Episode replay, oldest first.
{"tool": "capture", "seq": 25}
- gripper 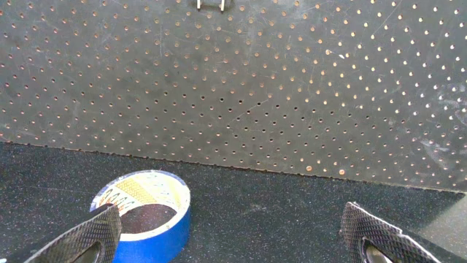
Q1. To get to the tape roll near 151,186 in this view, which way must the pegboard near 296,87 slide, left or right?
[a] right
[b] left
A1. b

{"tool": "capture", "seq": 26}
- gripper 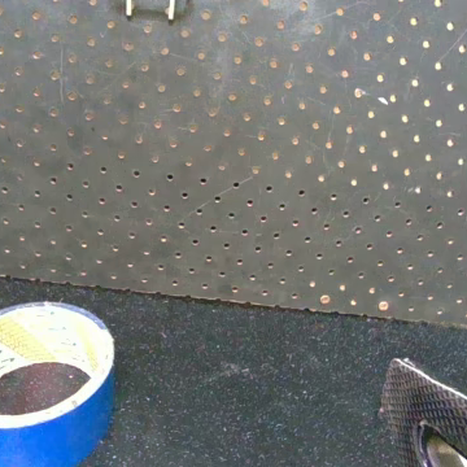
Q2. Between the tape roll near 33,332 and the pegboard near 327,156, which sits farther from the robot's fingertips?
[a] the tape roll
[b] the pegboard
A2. b

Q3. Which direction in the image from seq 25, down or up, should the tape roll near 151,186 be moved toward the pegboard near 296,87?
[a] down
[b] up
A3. b

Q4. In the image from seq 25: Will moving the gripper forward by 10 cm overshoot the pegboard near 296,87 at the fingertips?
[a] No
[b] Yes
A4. a

